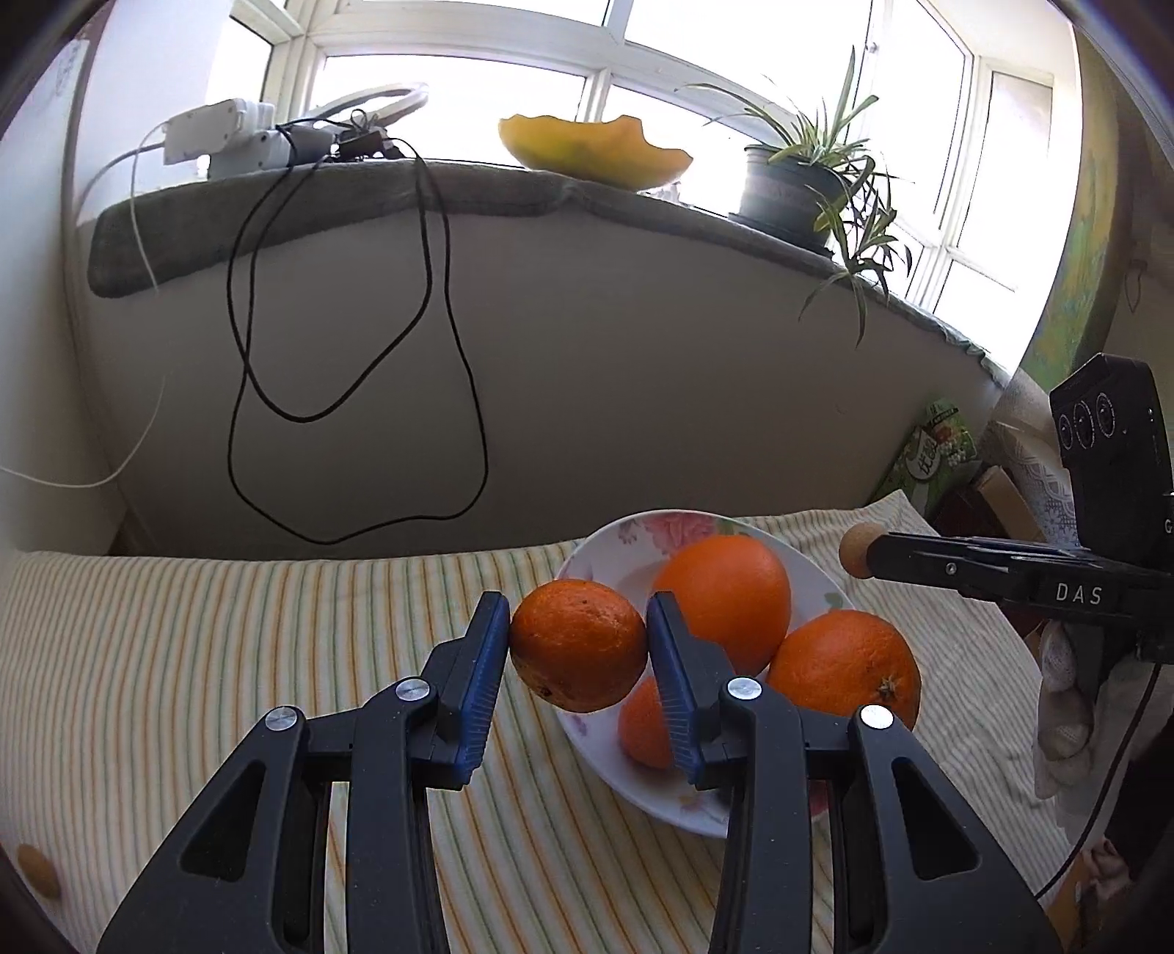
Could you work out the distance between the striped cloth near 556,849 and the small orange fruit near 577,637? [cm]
Approximately 10.6 centimetres.
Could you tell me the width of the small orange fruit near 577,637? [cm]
Approximately 3.6 centimetres.
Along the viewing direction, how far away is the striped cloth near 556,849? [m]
Approximately 0.131 metres.
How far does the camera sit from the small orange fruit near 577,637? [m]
Approximately 0.102 metres.
